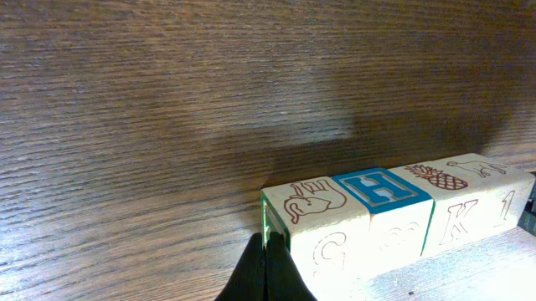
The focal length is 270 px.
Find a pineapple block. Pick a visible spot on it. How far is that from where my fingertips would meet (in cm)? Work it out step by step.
Where the fingertips would meet: at (266, 247), depth ≈ 9.5 cm
Pineapple block: at (477, 188), depth ≈ 11.3 cm
Ahead = object depth − fingertip depth = 11.3 − 9.5 = 1.8 cm
Right of the fingertips ≈ 8.9 cm
Down from the fingertips ≈ -1.8 cm
Straight-line distance = √(ahead² + right² + down²) = √(1.8² + 8.9² + (-1.8)²) = 9.3 cm
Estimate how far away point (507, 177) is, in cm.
12.2
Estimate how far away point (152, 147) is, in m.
0.09
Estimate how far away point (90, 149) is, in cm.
8.5
